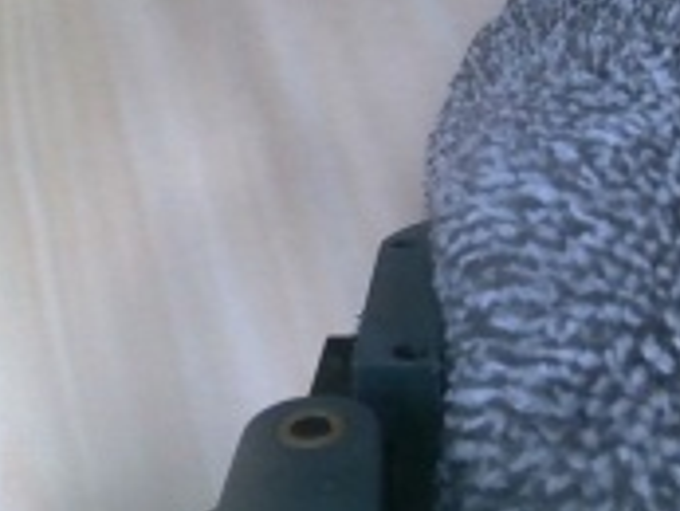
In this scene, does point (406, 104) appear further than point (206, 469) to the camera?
Yes

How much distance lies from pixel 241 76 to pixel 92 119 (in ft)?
0.125

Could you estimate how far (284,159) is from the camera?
0.195 metres

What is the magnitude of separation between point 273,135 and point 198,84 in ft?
0.091

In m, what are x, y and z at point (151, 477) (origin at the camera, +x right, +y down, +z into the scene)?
(-0.034, 0.041, 0.167)

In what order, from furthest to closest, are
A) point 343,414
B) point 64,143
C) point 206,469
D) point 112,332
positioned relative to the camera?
point 64,143
point 112,332
point 206,469
point 343,414

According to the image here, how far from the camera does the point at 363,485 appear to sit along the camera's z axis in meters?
0.064

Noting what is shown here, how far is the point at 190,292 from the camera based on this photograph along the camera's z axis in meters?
0.185

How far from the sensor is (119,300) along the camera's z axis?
0.622ft

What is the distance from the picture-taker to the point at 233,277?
184mm

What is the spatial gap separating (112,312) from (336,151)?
5.8cm

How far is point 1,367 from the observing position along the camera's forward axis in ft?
0.623

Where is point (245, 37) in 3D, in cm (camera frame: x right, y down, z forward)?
(-2.3, -5.4, 21.7)

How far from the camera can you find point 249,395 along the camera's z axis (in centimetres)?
16.9

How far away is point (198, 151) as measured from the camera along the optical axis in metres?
0.203

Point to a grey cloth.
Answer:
(658, 222)

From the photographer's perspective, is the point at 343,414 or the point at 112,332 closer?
the point at 343,414

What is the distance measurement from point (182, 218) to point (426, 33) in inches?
2.77
